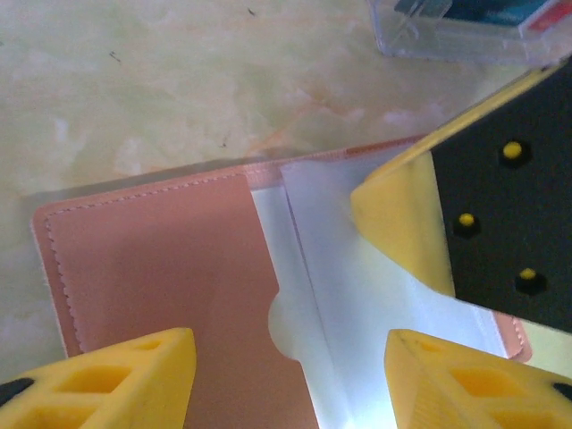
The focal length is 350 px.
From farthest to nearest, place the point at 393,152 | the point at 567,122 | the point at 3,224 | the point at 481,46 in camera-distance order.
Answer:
the point at 481,46
the point at 393,152
the point at 3,224
the point at 567,122

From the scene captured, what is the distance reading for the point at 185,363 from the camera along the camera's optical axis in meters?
0.084

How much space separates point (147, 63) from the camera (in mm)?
113

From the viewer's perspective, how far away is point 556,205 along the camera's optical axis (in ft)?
0.224

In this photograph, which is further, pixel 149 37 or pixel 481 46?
pixel 481 46

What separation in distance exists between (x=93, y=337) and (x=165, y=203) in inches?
1.66

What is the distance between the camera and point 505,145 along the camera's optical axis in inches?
2.75

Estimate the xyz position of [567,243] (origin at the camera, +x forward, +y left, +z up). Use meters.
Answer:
(0.069, -0.056, -0.006)

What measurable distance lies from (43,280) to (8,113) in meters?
0.047

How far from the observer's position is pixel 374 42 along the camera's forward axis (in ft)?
0.500

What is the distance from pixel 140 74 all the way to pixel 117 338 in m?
0.080

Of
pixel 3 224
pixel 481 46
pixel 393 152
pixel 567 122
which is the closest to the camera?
pixel 567 122

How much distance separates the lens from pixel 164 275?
0.102m

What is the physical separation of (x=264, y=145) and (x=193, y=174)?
2.7 cm

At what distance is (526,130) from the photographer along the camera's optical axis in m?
0.067

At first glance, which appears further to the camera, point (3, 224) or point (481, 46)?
point (481, 46)

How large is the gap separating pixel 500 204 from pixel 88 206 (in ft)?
0.344

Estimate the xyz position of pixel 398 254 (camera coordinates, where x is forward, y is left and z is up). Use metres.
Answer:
(0.097, -0.031, -0.011)

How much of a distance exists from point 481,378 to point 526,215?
0.033 meters

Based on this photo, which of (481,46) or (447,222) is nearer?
(447,222)

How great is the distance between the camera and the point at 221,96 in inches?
4.76

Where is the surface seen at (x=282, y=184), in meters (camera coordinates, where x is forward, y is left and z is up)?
(0.125, 0.001, 0.011)

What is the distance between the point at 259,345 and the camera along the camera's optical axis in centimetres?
11.2
